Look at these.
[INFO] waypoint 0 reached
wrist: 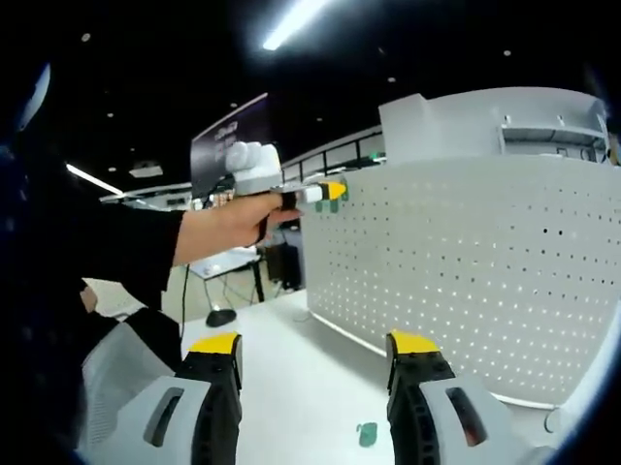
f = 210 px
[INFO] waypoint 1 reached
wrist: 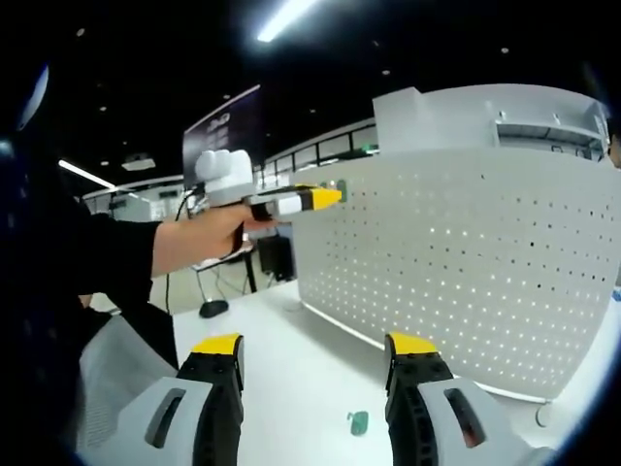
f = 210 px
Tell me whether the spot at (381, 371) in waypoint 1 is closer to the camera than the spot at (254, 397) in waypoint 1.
No

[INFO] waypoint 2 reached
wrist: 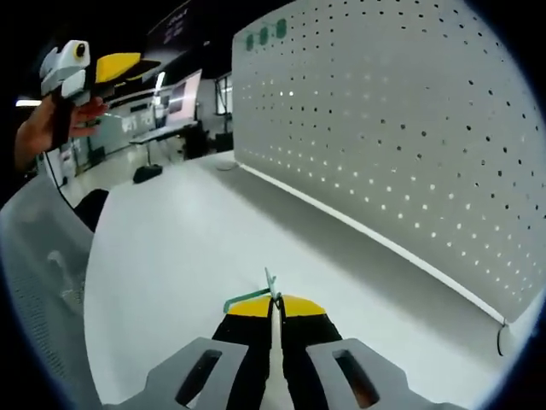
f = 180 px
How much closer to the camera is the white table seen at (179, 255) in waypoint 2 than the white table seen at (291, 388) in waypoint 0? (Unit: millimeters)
103 millimeters

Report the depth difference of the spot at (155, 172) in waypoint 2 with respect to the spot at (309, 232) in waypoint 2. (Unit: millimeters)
183 millimeters

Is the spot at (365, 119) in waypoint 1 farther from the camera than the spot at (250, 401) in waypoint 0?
Yes

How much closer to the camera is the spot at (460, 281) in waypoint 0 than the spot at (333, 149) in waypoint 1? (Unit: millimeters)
4141 millimeters

